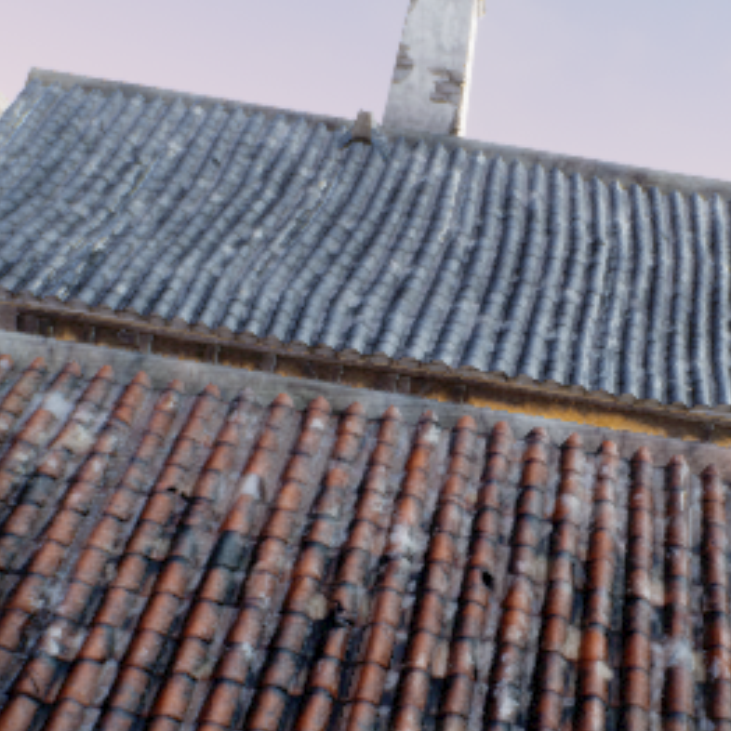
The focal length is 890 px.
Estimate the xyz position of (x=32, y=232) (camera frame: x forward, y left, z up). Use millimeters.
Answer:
(9766, 3197, 1244)

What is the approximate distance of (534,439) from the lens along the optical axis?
5.23m

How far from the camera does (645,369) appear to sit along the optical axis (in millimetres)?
8448

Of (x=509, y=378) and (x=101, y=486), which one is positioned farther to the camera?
(x=509, y=378)

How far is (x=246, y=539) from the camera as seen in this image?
4.82 meters

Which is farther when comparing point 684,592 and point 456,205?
point 456,205

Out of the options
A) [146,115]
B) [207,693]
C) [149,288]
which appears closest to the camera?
[207,693]

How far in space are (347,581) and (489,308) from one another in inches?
198

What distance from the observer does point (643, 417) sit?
27.8 feet

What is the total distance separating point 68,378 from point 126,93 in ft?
23.4

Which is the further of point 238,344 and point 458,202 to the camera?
point 458,202

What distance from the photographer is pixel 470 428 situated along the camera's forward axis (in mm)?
5307

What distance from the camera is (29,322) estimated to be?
9496 millimetres

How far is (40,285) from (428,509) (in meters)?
5.54

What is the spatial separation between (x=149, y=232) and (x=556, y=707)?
731 centimetres

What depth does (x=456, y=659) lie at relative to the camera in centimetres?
423

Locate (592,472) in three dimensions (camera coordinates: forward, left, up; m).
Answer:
(5.10, -1.36, -0.64)

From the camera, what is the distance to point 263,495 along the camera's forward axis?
5.04 metres

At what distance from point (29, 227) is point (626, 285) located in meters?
6.12

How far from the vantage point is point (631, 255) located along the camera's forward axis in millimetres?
9804

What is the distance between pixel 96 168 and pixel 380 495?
7.05 m

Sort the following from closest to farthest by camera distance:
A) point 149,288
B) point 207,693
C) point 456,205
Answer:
point 207,693
point 149,288
point 456,205

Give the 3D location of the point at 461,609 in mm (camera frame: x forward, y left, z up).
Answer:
(4435, -506, -1256)
